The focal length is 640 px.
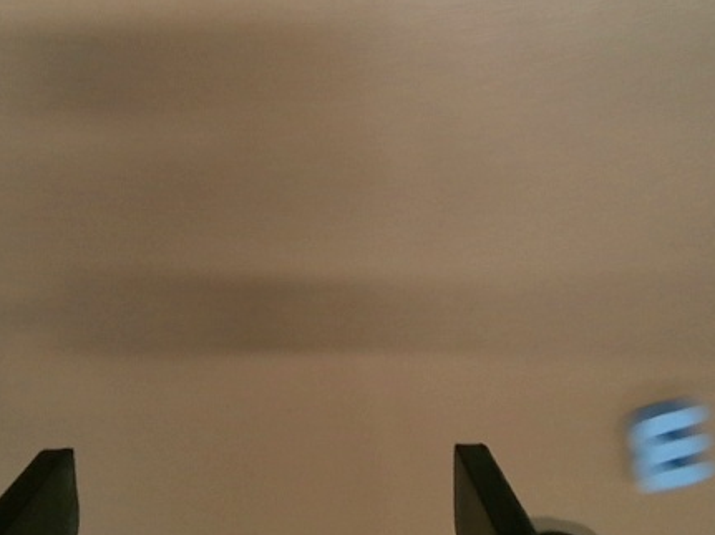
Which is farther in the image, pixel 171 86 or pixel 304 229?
pixel 304 229

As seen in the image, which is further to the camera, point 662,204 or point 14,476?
point 14,476

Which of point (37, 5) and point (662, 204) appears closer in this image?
point (37, 5)

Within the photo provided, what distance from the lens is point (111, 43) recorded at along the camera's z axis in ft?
0.678

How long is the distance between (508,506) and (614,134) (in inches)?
5.92

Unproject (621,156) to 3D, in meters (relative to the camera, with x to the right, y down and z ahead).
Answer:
(0.092, -0.039, 0.230)

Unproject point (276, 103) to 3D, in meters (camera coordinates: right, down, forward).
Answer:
(-0.028, -0.057, 0.217)

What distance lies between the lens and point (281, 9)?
0.673ft

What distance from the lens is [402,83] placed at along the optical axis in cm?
21.6

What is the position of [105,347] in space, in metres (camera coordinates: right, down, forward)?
(-0.100, 0.032, 0.249)

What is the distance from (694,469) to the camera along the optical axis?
27.7 cm

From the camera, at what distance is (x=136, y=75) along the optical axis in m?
0.211

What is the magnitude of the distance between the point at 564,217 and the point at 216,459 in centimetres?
17.0

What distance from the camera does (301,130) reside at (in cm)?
22.0

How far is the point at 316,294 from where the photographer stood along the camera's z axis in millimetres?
244

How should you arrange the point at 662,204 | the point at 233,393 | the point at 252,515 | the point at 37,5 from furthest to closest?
1. the point at 252,515
2. the point at 233,393
3. the point at 662,204
4. the point at 37,5

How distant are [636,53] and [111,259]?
0.199m

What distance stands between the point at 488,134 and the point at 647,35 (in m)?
0.060

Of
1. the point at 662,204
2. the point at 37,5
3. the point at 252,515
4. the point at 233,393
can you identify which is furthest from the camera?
the point at 252,515

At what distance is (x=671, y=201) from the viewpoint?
237mm

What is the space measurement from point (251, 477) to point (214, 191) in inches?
4.96

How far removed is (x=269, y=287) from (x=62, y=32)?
11.6 cm

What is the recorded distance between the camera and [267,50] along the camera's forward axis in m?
0.210
